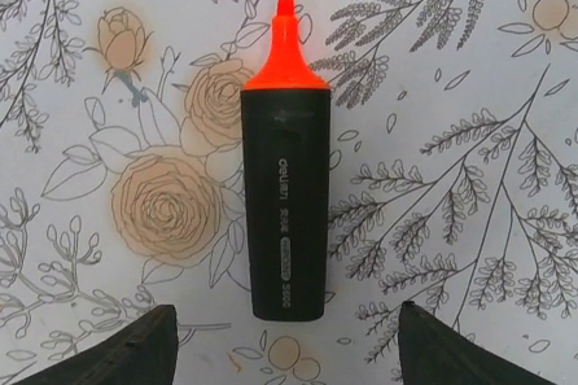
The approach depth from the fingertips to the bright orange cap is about 2.2 inches.
